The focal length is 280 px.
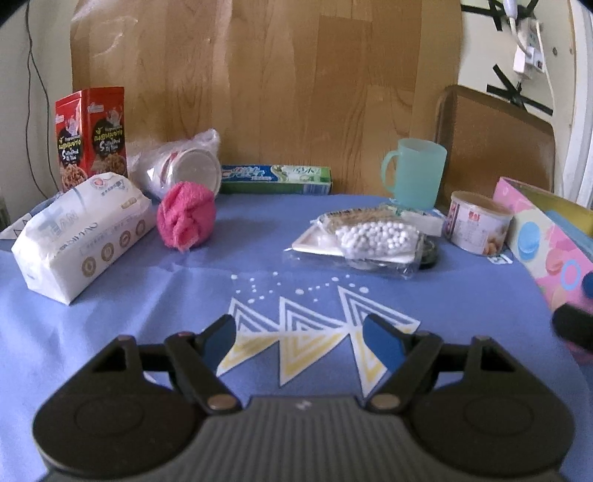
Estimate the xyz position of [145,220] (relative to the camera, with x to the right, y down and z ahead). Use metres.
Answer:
(-0.171, -0.037, 0.264)

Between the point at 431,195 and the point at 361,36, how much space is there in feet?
0.973

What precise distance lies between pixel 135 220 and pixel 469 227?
363 millimetres

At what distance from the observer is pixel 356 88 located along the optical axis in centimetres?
40.2

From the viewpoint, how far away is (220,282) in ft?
0.702

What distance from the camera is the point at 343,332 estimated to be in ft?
0.581

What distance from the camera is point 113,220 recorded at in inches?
8.37

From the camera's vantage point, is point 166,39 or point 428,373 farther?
point 166,39

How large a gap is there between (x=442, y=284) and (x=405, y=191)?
22.6 cm

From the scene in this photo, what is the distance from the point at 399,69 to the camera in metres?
0.379

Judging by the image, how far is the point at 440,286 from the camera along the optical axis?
0.223m

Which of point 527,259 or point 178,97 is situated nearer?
point 527,259

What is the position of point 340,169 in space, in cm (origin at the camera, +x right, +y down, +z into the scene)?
(6.6, -15.0, 47.2)

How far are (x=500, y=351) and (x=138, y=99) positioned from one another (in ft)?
1.907

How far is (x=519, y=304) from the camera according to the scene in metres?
0.197

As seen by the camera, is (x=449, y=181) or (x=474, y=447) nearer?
(x=474, y=447)

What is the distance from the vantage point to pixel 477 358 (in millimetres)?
74

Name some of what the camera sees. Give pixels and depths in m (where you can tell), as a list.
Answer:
- toothpaste box [276,179]: 0.408 m
- white tissue pack [84,235]: 0.182 m
- pink box [548,237]
- red snack box [91,135]: 0.257 m
- pink rolled towel [186,213]: 0.234 m
- tin can [477,221]: 0.264 m
